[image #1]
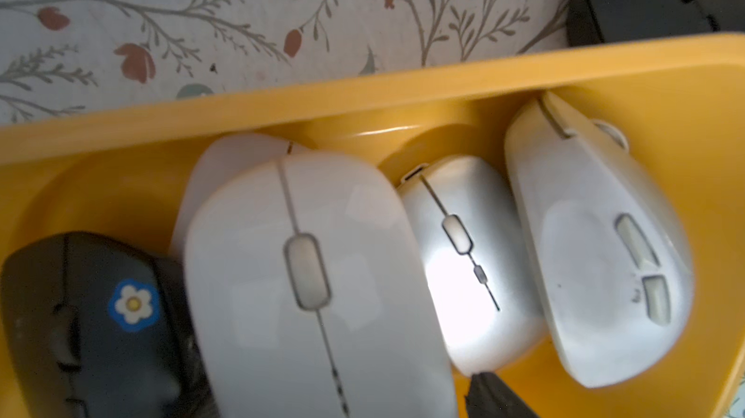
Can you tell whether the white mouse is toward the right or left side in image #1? right
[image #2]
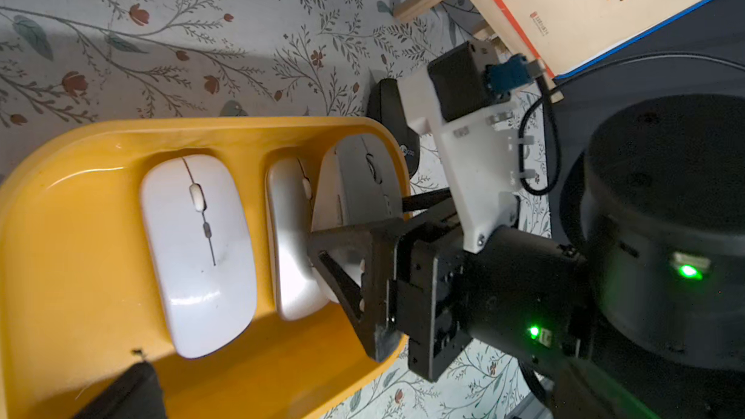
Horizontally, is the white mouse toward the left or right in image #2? left
